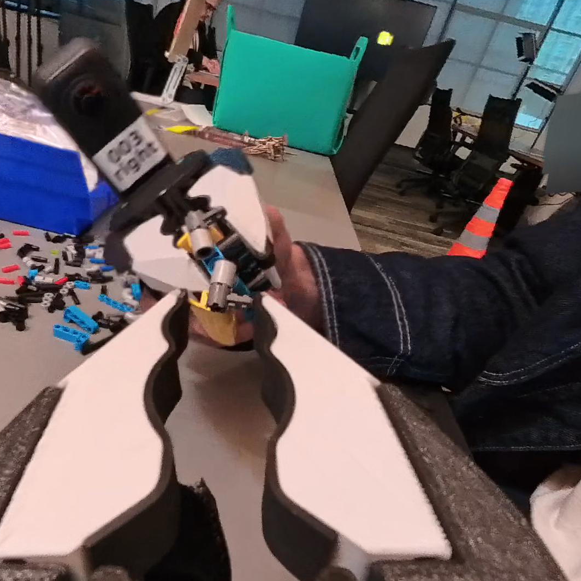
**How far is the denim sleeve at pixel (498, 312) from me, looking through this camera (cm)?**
40.7 cm or so.

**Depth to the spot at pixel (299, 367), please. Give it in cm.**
I'd estimate 10.0 cm.

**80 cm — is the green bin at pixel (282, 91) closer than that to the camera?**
no

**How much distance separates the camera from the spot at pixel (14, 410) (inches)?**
Approximately 10.3 in.

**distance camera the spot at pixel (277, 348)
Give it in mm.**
Maybe 106 mm.

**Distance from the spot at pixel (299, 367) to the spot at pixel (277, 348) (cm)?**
Approximately 0.9 cm.

